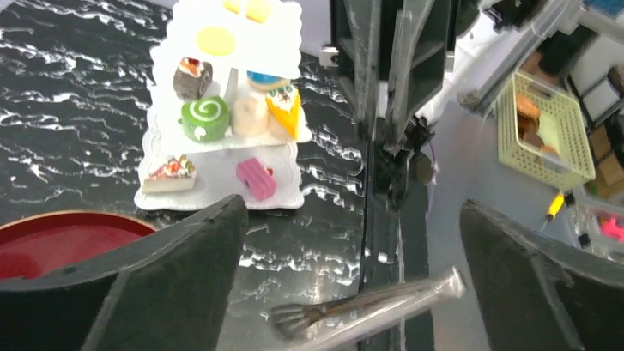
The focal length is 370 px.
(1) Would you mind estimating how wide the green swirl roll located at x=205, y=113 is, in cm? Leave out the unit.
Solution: 5.9
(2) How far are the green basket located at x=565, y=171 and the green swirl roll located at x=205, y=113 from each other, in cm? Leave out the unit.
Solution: 77.3
